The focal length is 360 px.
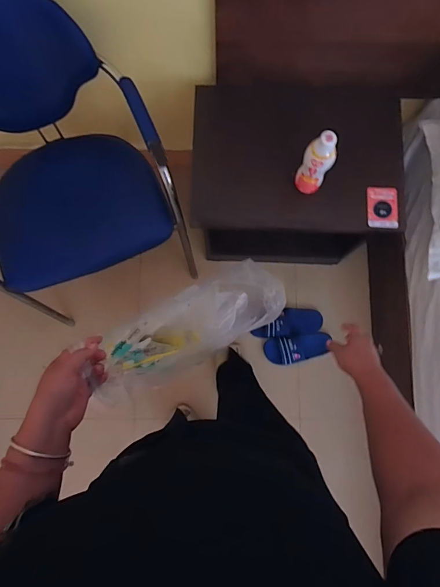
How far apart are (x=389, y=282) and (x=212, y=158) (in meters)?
0.746

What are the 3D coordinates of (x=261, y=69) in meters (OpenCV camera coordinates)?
(0.094, -0.503, 0.818)

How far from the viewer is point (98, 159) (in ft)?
3.325

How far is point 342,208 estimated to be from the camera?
91.5cm

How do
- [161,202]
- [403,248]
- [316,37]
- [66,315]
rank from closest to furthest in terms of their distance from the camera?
[316,37] → [161,202] → [403,248] → [66,315]

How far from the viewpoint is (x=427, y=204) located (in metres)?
1.003

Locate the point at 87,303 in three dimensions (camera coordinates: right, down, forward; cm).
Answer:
(-47.1, 3.4, 129.3)

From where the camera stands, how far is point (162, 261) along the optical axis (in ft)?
4.437

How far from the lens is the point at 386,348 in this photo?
1238mm

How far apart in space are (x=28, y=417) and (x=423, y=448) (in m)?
0.448

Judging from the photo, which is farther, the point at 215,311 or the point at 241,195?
the point at 241,195

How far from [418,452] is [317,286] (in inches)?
38.21

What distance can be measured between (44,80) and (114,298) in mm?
702

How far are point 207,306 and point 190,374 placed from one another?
563mm

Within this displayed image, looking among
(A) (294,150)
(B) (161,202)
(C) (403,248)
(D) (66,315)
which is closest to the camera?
(A) (294,150)

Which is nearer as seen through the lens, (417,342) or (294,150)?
(294,150)

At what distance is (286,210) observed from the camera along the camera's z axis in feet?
3.075

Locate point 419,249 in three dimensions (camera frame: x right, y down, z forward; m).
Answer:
(0.577, -0.126, 1.055)

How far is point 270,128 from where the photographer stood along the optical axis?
874 mm

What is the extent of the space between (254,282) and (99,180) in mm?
559

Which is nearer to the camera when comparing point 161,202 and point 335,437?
point 161,202

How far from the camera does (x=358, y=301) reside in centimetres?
134.7

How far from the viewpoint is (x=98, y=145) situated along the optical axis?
1.016 metres
